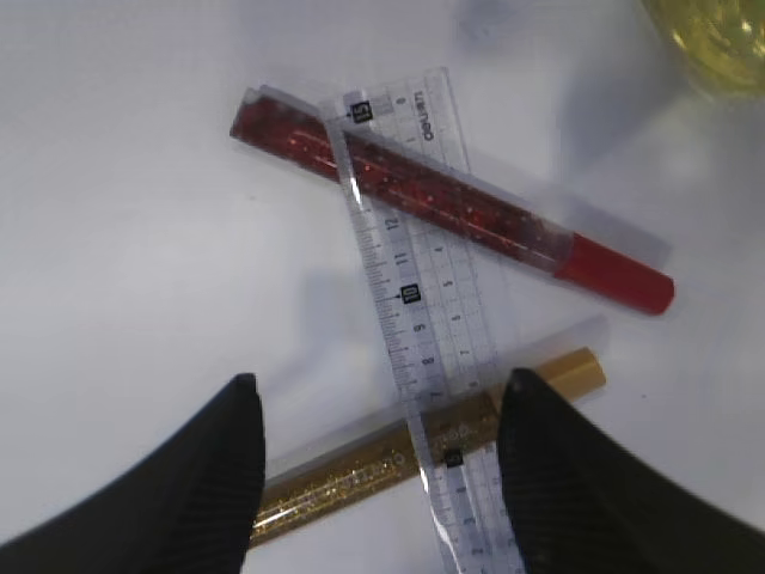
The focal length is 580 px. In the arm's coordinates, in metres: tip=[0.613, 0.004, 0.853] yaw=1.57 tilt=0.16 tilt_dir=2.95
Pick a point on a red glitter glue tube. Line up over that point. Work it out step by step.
Red glitter glue tube: at (448, 203)
Spot straight below the gripper: (370, 298)
Offset right in the image ≈ 0.022 m
Offset up in the image ≈ 0.030 m
Image right, in the arm's axes = (cos(yaw), sin(yaw)) = (cos(1.57), sin(1.57)) = (0.001, 1.000)
Image up, in the arm's axes = (-sin(yaw), cos(yaw)) = (-1.000, 0.001)
Move = offset right × image right + offset up × image up = 0.022 × (0.001, 1.000) + 0.030 × (-1.000, 0.001) = (-0.030, 0.022) m
New position = tip + move = (0.613, 0.004) + (-0.030, 0.022) = (0.583, 0.026) m
Distance to move = √((-0.030)² + 0.022²) = 0.037 m
Lined up before the move (within 0.02 m)? 0.037 ≥ 0.02, so no
